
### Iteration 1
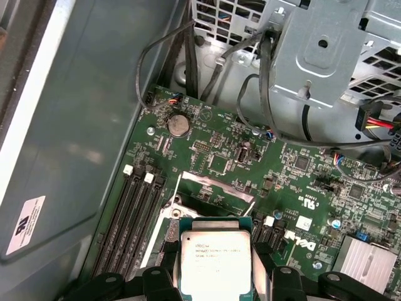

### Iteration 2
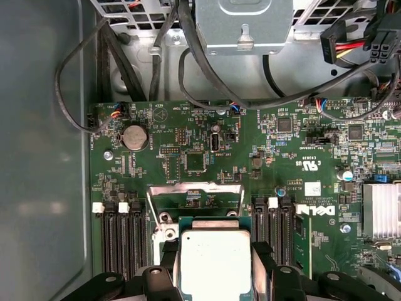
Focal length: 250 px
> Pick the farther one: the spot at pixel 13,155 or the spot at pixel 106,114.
the spot at pixel 106,114
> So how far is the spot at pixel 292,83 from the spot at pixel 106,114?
16.1 cm
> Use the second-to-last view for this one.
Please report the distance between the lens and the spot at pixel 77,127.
14.6 cm
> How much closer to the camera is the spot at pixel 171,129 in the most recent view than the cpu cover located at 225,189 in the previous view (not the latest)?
3.2 cm
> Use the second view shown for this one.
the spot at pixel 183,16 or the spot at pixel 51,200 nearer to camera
the spot at pixel 183,16
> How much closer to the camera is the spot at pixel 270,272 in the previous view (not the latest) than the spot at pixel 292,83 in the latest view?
10.5 cm
